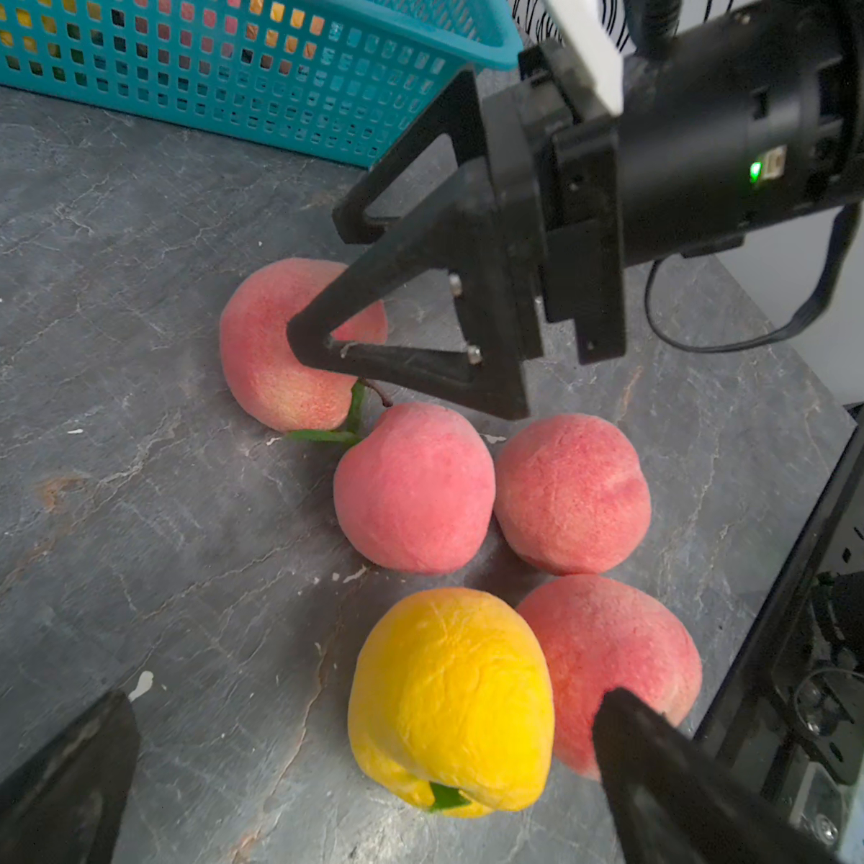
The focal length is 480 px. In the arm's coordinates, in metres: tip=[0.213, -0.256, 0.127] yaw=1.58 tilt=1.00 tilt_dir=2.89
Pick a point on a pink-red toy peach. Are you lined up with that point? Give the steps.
Pink-red toy peach: at (413, 481)
Going straight down, the gripper lands at: (249, 709)
Error right in the picture ~ 0.045 m
Error up in the picture ~ 0.075 m
Picture right, in the arm's axes = (cos(yaw), sin(yaw)) = (cos(1.58), sin(1.58)) = (-0.009, 1.000)
Picture up, in the arm's axes = (-sin(yaw), cos(yaw)) = (-1.000, -0.009)
Move = error right * picture right + error up * picture up = 0.045 * (-0.009, 1.000) + 0.075 * (-1.000, -0.009) = (-0.075, 0.044) m
New position = tip + move = (0.213, -0.256) + (-0.075, 0.044) = (0.138, -0.212) m
Length of the move = sqrt((-0.075)**2 + 0.044**2) = 0.087 m
Lined up (within 0.02 m)? 0.087 >= 0.02, so no
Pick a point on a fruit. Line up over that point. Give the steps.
Fruit: at (451, 715)
Going straight down, the gripper lands at: (249, 709)
Error right in the picture ~ 0.051 m
Error up in the picture ~ -0.001 m
Picture right, in the arm's axes = (cos(yaw), sin(yaw)) = (cos(1.58), sin(1.58)) = (-0.009, 1.000)
Picture up, in the arm's axes = (-sin(yaw), cos(yaw)) = (-1.000, -0.009)
Move = error right * picture right + error up * picture up = 0.051 * (-0.009, 1.000) + (-0.001) * (-1.000, -0.009) = (0.001, 0.051) m
New position = tip + move = (0.213, -0.256) + (0.001, 0.051) = (0.214, -0.205) m
Length of the move = sqrt(0.001**2 + 0.051**2) = 0.051 m
Lined up to begin with (within 0.02 m)? 0.051 >= 0.02, so no
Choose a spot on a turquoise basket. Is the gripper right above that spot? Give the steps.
Turquoise basket: at (312, 76)
Going straight down, the gripper lands at: (249, 709)
Error right in the picture ~ -0.007 m (as if seen from straight overhead; perspective puts the point's pixel right of the landing spot)
Error up in the picture ~ 0.308 m
Picture right, in the arm's axes = (cos(yaw), sin(yaw)) = (cos(1.58), sin(1.58)) = (-0.009, 1.000)
Picture up, in the arm's axes = (-sin(yaw), cos(yaw)) = (-1.000, -0.009)
Move = error right * picture right + error up * picture up = -0.007 * (-0.009, 1.000) + 0.308 * (-1.000, -0.009) = (-0.308, -0.010) m
New position = tip + move = (0.213, -0.256) + (-0.308, -0.010) = (-0.095, -0.266) m
Length of the move = sqrt((-0.308)**2 + (-0.010)**2) = 0.308 m
Lined up (within 0.02 m)? 0.308 >= 0.02, so no
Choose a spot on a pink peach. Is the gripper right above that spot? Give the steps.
Pink peach: at (572, 484)
Going straight down, the gripper lands at: (249, 709)
Error right in the picture ~ 0.130 m
Error up in the picture ~ 0.087 m
Picture right, in the arm's axes = (cos(yaw), sin(yaw)) = (cos(1.58), sin(1.58)) = (-0.009, 1.000)
Picture up, in the arm's axes = (-sin(yaw), cos(yaw)) = (-1.000, -0.009)
Move = error right * picture right + error up * picture up = 0.130 * (-0.009, 1.000) + 0.087 * (-1.000, -0.009) = (-0.088, 0.129) m
New position = tip + move = (0.213, -0.256) + (-0.088, 0.129) = (0.125, -0.127) m
Length of the move = sqrt((-0.088)**2 + 0.129**2) = 0.156 m
Lined up (within 0.02 m)? 0.156 >= 0.02, so no
